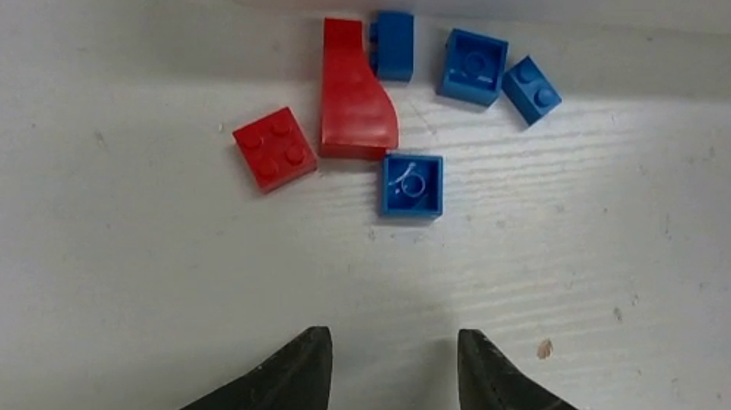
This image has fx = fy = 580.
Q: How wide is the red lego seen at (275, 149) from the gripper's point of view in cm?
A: 1.5
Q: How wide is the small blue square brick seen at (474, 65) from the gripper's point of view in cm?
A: 1.6
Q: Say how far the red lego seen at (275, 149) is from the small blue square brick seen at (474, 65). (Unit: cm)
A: 5.8
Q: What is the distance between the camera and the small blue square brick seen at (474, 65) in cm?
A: 15.6
